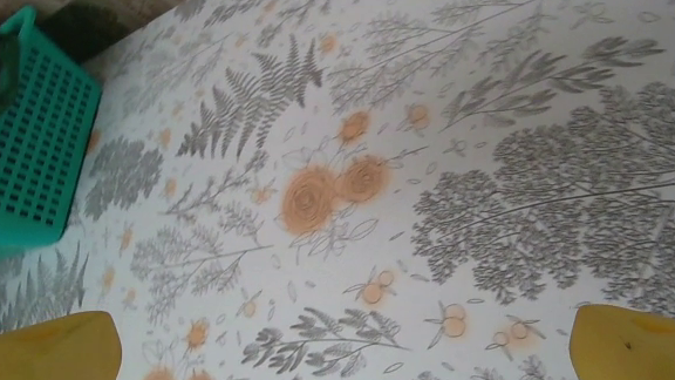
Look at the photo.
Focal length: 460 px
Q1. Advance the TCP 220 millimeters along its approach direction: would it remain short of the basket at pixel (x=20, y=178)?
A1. yes

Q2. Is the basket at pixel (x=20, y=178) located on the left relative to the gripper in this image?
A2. yes

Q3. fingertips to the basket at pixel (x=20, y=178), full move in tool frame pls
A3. left 299 millimeters; down 128 millimeters; forward 309 millimeters

